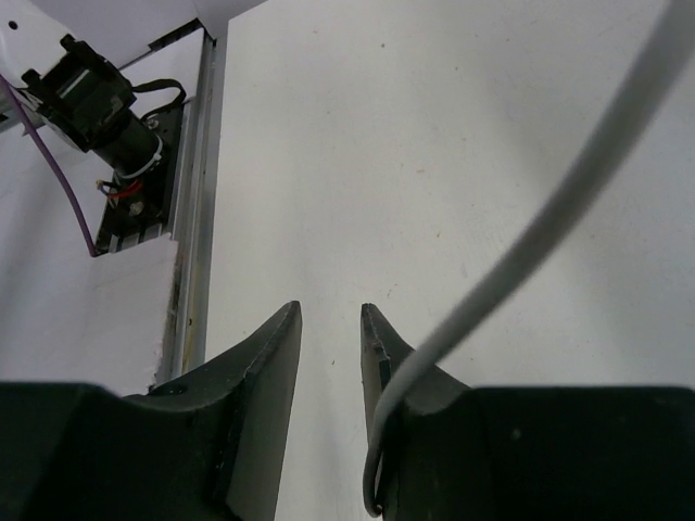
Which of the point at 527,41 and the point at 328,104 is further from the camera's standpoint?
the point at 328,104

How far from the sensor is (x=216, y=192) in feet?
1.452

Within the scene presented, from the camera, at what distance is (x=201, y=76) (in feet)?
1.985

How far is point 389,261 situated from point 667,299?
0.171 metres

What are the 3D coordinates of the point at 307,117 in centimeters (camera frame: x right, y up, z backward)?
(-4.2, 15.8, -44.9)

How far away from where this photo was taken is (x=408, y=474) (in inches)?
2.38

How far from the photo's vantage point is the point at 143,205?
1.533 ft

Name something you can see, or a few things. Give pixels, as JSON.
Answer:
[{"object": "cable", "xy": [543, 239]}]

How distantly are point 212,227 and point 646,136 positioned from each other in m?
0.370

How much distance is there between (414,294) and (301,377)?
9.8 cm

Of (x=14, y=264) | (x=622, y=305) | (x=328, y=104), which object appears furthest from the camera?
(x=14, y=264)

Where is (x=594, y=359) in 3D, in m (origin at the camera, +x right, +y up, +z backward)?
(0.137, -0.052, -0.234)

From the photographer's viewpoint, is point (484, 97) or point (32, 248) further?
point (32, 248)

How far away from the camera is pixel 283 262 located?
35.7 cm

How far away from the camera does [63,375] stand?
388mm

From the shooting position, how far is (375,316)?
132 millimetres

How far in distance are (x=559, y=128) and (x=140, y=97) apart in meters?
0.573

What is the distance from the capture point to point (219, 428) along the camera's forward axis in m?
0.055
